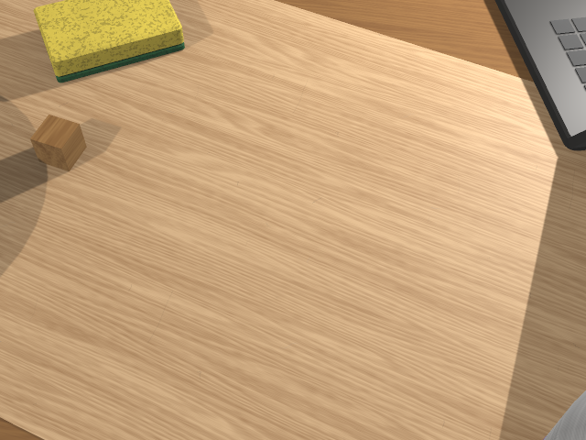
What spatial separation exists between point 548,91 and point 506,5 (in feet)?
0.337

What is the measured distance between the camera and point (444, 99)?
60.9 cm

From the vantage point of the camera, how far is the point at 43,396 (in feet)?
1.518

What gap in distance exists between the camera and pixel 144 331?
1.602ft

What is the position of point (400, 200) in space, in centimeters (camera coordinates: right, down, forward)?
(7.7, -1.4, 55.1)

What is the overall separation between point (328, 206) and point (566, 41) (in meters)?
0.255

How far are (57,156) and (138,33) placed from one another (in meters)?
0.128

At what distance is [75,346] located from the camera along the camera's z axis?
48.2 centimetres

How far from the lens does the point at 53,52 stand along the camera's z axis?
1.963 ft

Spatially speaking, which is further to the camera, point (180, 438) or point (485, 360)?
point (485, 360)

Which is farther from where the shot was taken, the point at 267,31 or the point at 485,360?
the point at 267,31

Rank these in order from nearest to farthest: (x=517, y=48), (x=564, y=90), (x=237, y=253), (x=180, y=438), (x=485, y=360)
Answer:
(x=180, y=438), (x=485, y=360), (x=237, y=253), (x=564, y=90), (x=517, y=48)

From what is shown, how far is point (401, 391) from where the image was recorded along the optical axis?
467mm

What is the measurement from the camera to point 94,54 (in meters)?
0.604

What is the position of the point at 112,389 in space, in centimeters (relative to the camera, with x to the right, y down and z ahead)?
(-11.0, 10.2, 46.6)

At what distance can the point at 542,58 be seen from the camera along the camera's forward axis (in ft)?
2.034

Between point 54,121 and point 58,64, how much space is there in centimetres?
6.5
